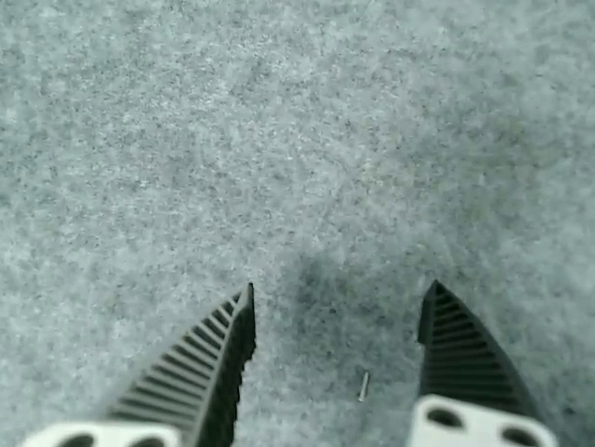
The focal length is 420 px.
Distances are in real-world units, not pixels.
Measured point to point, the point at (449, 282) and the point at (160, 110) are 13.0 centimeters apart.
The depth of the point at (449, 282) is 15.6 centimeters.
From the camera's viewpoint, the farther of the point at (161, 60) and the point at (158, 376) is the point at (161, 60).
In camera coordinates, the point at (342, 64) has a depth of 16.9 centimeters.
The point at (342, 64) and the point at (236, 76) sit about 4.3 centimeters from each other.
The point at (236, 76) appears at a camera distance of 16.9 centimeters.
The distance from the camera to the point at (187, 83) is 16.8 centimeters.
